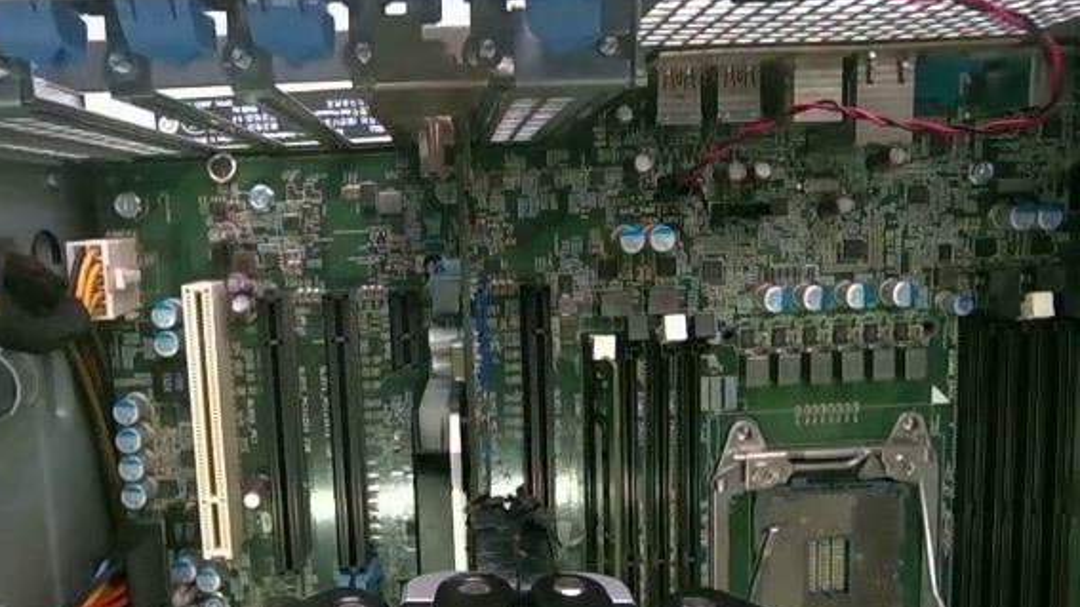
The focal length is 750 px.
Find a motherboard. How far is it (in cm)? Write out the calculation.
Location: (713, 375)
Edges: (111, 350), (1015, 379)
Apparent span = √((1015 - 111)² + (379 - 350)²) = 904 px
True span ≈ 29.4 cm
Depth = focal length · true span / apparent span = 750 · 29.4 / 904 = 24.4 cm
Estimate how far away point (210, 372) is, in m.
0.227
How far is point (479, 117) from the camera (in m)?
0.171
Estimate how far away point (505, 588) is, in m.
0.107
